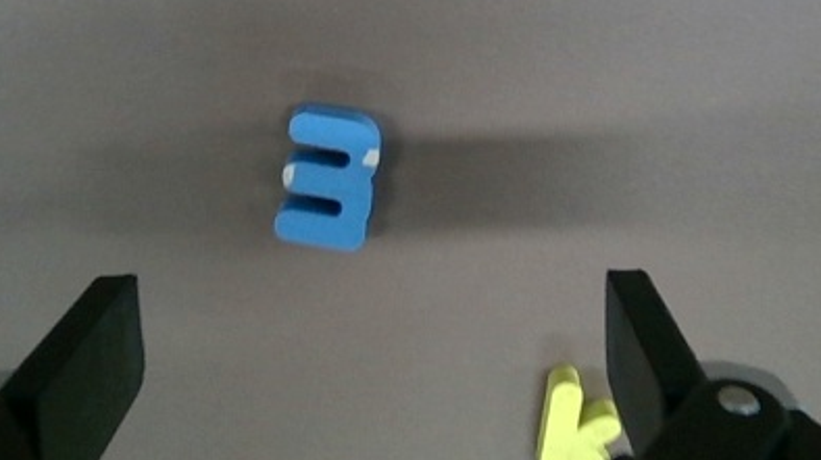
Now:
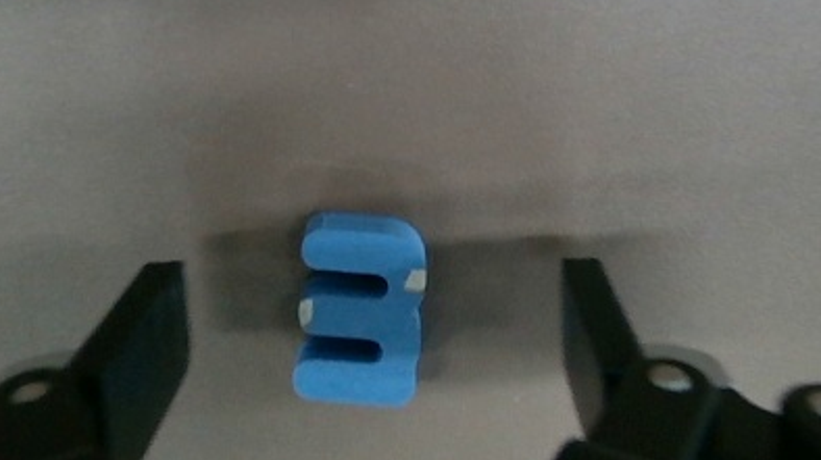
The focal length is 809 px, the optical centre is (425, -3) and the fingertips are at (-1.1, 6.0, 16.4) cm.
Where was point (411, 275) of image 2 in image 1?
[368, 154]
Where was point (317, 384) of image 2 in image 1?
[292, 229]
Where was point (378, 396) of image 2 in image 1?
[336, 241]
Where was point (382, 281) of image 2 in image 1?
[346, 155]
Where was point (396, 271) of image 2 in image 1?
[358, 150]
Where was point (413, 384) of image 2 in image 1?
[363, 234]
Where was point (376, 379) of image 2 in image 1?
[336, 229]
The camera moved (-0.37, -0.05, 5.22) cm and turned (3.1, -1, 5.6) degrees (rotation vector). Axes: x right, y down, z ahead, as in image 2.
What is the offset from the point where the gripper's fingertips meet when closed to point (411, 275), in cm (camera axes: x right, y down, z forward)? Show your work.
Same point in image 1: (368, 154)
Lens distortion: small
Without the rotation = (368, 154) rotated by (-3.1, 1, -5.6) degrees = (399, 204)
Disparity in y = 204 - 275 = -71 px
Pixels from centre = 204 - (-3) = 207 px
Depth = (focal length * move down - pixels from centre * move ahead) / disparity = (809 * (-0.05) - 207 * 5.22) / (-71) = (-40.45 - 1080.54) / (-71) = -1120.99 / (-71) = 15.8 cm
Right of the camera = (x - centre x) * depth / focal length = (411 - 425) * 15.8 / 809 = -0.3 cm
Down from the camera = (y - centre y) * depth / focal length = (275 - (-3)) * 15.8 / 809 = 5.4 cm
Offset = (right, down, depth) - fingertips = (-0.3, 5.4, 15.8) - (-1.1, 6.0, 16.4) = (0.8, -0.6, -0.6) cm
Is that point where the fingertips would close? yes
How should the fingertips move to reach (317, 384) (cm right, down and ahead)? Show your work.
Same point in image 1: (292, 229)
Lens distortion: small
Without the rotation = (292, 229) rotated by (-3.1, 1, -5.6) degrees = (330, 288)
Disparity in y = 288 - 384 = -96 px
Pixels from centre = 288 - (-3) = 291 px
Depth = (focal length * move down - pixels from centre * move ahead) / disparity = (809 * (-0.05) - 291 * 5.22) / (-96) = (-40.45 - 1519.02) / (-96) = -1559.47 / (-96) = 16.2 cm
Right of the camera = (x - centre x) * depth / focal length = (317 - 425) * 16.2 / 809 = -2.2 cm
Down from the camera = (y - centre y) * depth / focal length = (384 - (-3)) * 16.2 / 809 = 7.7 cm
Offset = (right, down, depth) - fingertips = (-2.2, 7.7, 16.2) - (-1.1, 6.0, 16.4) = (-1.1, 1.7, -0.2) cm
Is that point where the fingertips would close? no
